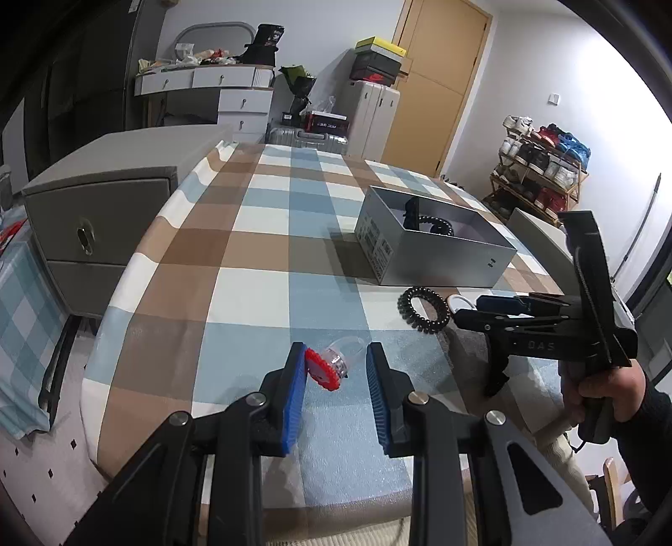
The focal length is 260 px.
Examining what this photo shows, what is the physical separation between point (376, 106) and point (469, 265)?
5.327 feet

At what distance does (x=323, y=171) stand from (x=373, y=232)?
282mm

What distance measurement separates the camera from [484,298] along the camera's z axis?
0.25 meters

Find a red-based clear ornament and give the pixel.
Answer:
[334, 363]

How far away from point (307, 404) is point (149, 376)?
0.347ft

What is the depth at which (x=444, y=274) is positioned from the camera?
26.1 centimetres

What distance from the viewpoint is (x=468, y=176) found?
6.766 feet

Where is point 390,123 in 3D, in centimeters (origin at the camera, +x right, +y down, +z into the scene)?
(36.9, -112.5, 149.3)

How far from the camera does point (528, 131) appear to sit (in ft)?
3.70

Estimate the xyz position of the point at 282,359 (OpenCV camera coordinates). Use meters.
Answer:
(-0.037, 0.049, 0.167)

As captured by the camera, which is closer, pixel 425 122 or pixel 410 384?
pixel 410 384

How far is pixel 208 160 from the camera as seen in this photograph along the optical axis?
14.18 inches

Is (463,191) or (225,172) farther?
(463,191)

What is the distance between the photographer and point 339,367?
120mm

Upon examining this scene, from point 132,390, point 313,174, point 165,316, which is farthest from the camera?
point 313,174

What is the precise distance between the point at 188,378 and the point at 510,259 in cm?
35.2

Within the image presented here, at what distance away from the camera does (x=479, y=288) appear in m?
0.29

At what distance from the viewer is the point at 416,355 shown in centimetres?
19.5
